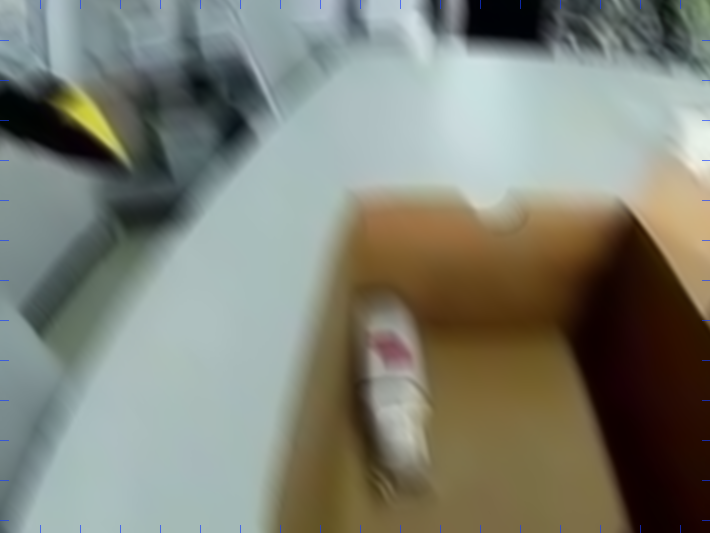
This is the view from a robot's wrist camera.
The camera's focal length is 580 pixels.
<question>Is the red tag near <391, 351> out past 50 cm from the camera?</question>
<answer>No.</answer>
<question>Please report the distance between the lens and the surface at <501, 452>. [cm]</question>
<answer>About 26.0 cm.</answer>
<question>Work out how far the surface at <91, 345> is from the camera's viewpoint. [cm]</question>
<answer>About 173.7 cm.</answer>
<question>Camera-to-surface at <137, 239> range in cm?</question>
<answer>About 235.3 cm.</answer>
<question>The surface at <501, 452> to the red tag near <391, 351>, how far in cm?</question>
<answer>About 7.4 cm.</answer>
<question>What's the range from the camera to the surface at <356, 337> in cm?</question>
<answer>About 31.1 cm.</answer>
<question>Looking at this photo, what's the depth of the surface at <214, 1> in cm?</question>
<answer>About 203.7 cm.</answer>
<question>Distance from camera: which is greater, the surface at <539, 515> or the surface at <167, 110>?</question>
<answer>The surface at <167, 110>.</answer>
